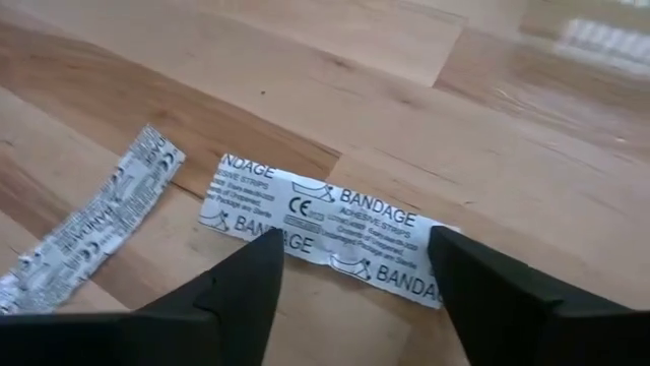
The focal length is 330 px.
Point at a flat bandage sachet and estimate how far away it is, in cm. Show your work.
Location: (325, 229)
Edge pixels: (318, 264), (345, 189)
Apparent size = √((345 − 318)² + (264 − 189)²) = 80 px
True size ≈ 2.8 cm
Depth = focal length × true size / apparent size = 330 × 2.8 / 80 = 11.5 cm
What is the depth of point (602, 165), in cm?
11.2
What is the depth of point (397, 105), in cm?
13.2
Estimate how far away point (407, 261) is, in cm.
10.7
